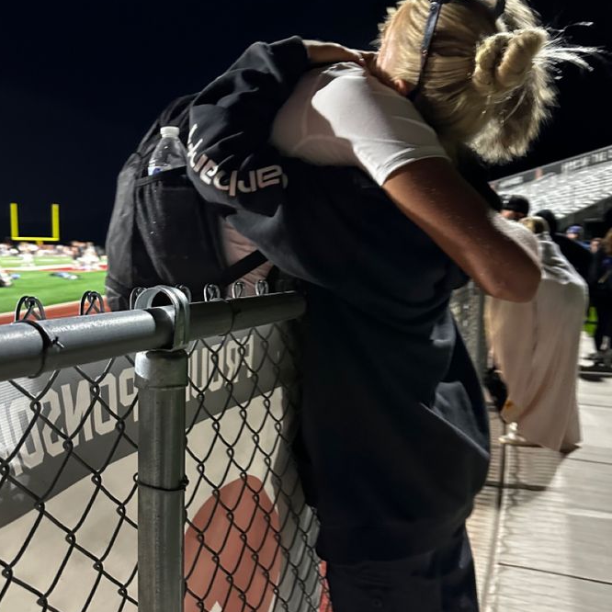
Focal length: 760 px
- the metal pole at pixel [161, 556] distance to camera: 78.3 centimeters
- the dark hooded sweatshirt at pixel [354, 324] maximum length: 77.3 centimeters
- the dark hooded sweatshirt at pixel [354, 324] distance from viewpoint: 110.6 centimeters
